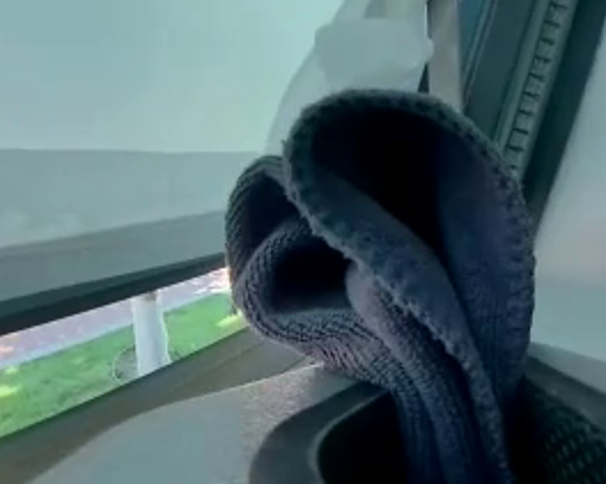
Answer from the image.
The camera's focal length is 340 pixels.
Is it the case that point (x=212, y=83) is closer to the camera than point (x=448, y=221)?
no

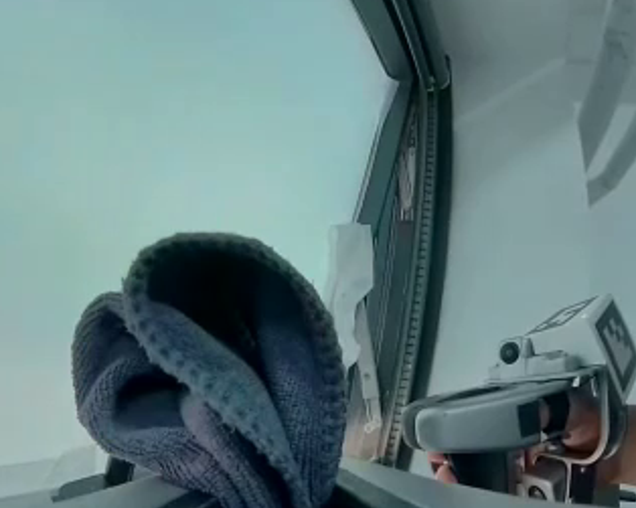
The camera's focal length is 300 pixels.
Is it the case that point (x=487, y=330) is closer to the camera than point (x=55, y=118)?
no

